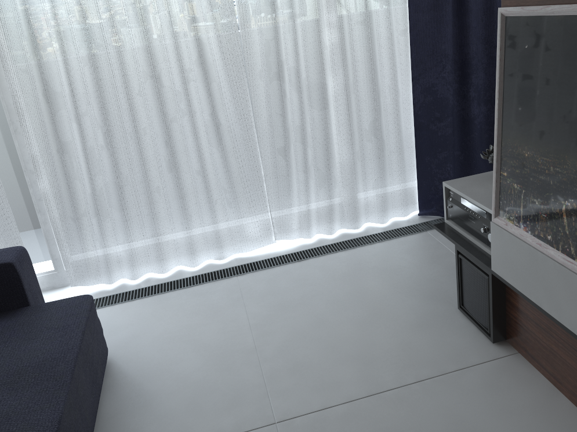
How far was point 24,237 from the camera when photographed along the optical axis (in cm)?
278

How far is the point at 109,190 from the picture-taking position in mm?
2658

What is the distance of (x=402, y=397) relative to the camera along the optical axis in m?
1.79

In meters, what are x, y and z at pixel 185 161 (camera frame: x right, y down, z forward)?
(-0.54, -0.29, 2.68)

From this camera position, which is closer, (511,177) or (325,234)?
(511,177)

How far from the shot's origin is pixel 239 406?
1.86 m

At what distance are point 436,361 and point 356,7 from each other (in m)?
1.75

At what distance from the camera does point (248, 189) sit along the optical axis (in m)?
2.80

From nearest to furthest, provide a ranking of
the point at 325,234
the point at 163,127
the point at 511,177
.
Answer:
the point at 511,177
the point at 163,127
the point at 325,234

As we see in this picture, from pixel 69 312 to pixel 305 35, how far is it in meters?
1.71

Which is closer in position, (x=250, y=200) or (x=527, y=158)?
(x=527, y=158)

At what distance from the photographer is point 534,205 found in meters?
1.53

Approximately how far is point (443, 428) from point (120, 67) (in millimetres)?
2030

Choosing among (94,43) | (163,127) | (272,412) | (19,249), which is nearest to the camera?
(272,412)

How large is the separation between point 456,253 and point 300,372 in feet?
2.52

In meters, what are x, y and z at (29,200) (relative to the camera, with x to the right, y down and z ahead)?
(-1.37, -0.09, 2.71)

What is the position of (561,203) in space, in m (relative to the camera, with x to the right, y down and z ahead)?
(0.76, -0.04, 1.42)

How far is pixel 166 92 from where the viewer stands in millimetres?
2507

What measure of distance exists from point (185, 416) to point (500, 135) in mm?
1429

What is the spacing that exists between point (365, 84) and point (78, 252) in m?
1.76

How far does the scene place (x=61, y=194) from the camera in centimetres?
260

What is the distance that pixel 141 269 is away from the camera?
2822mm

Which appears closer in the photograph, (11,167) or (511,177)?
(511,177)
